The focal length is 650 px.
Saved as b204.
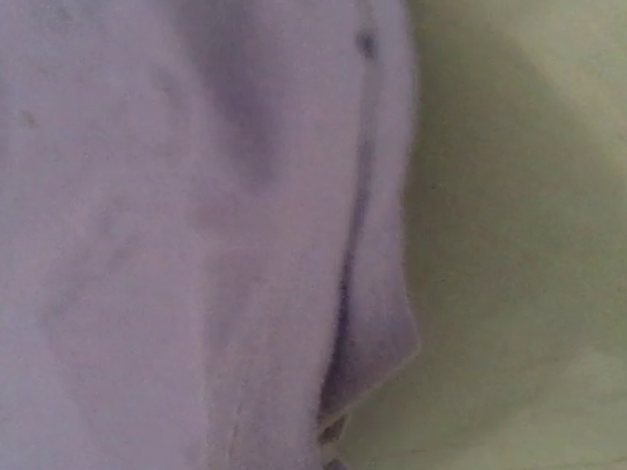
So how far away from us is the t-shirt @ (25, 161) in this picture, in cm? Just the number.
23.0

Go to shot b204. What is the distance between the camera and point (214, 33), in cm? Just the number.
18.8

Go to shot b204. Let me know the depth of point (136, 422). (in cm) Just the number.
22.4

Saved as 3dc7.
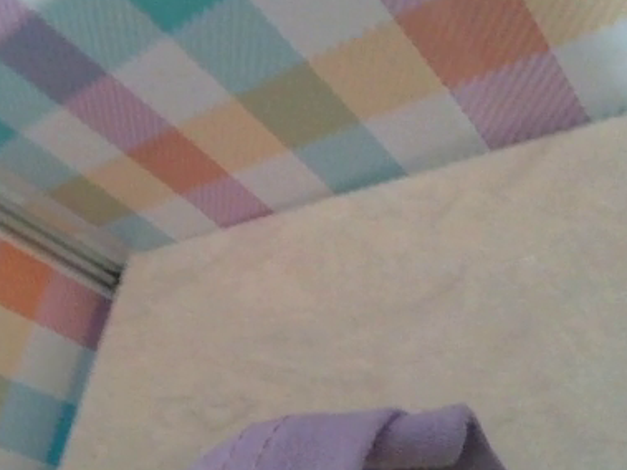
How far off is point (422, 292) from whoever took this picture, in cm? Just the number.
58.3

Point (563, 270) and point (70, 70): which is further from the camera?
point (70, 70)

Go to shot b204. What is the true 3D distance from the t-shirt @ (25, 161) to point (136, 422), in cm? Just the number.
10.3

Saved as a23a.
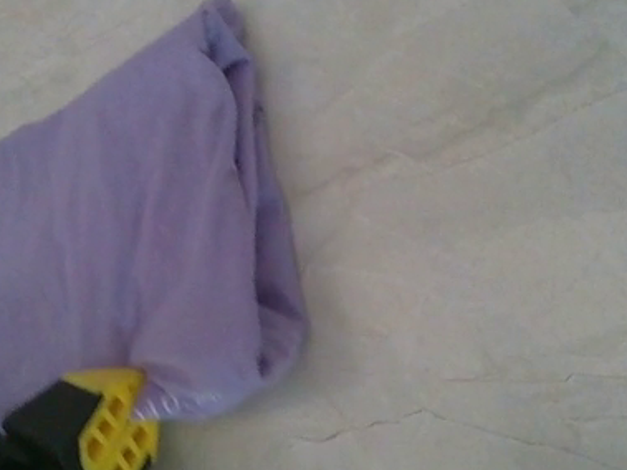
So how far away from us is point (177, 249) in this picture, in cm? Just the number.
33.7

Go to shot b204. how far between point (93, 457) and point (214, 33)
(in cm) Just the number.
16.1

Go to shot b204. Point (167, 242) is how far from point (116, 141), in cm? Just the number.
3.8

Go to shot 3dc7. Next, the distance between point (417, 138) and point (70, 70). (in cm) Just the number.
34.3

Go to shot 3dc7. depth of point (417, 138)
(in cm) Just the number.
63.8

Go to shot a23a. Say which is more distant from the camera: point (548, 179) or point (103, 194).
point (103, 194)

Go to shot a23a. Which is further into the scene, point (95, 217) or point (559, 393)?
point (95, 217)

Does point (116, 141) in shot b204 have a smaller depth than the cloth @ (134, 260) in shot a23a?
yes

